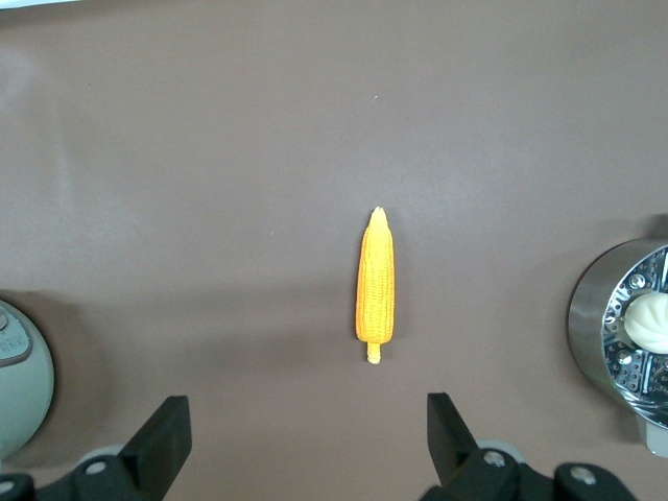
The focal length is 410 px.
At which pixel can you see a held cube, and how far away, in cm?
not in the image
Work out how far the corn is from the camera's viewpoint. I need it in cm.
around 52.3 cm
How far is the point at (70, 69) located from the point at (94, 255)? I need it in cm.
around 26.4 cm
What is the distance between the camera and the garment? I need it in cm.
not found
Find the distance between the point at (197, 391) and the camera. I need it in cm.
around 58.1 cm
